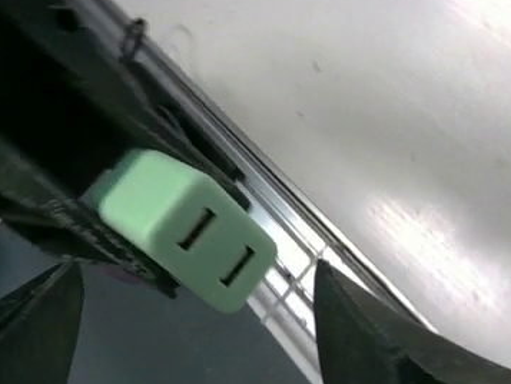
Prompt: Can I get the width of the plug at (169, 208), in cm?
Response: Approximately 2.6cm.

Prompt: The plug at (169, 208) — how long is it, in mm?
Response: Approximately 55mm.

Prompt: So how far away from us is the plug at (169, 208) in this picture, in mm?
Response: Approximately 145mm.

